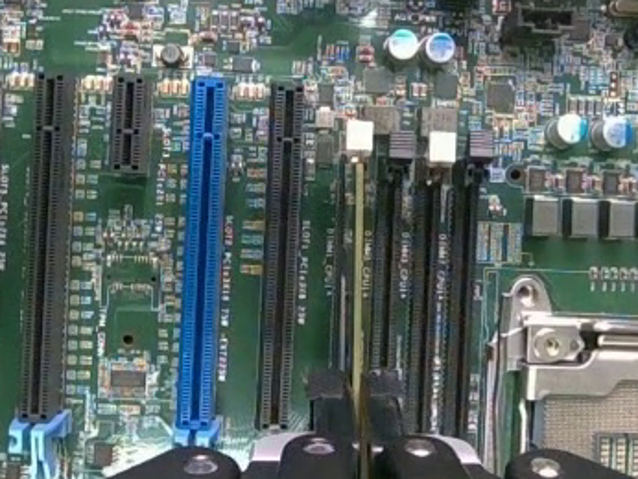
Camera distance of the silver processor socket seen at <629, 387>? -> About 20.3 cm
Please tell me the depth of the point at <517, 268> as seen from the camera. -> About 20.2 cm
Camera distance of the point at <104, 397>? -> About 19.9 cm
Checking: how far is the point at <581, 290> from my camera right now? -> About 20.3 cm
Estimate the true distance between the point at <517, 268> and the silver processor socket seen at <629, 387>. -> About 4.5 cm
